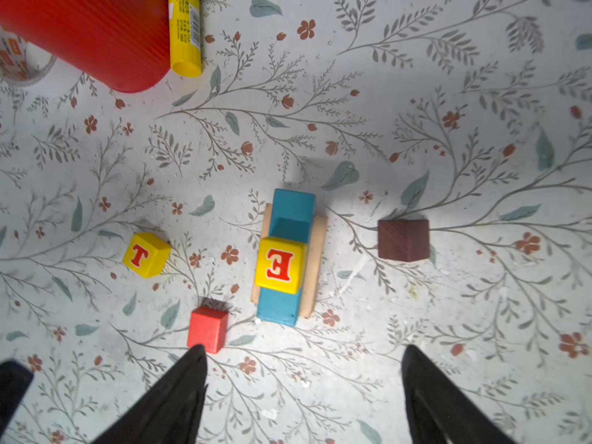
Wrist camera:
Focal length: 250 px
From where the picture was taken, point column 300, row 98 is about twenty-two centimetres away.
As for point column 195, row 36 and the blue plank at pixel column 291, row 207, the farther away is point column 195, row 36.
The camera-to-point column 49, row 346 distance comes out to twenty-eight centimetres.
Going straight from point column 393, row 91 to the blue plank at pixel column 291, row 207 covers thirteen centimetres.
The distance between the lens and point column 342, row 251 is twenty-one centimetres.
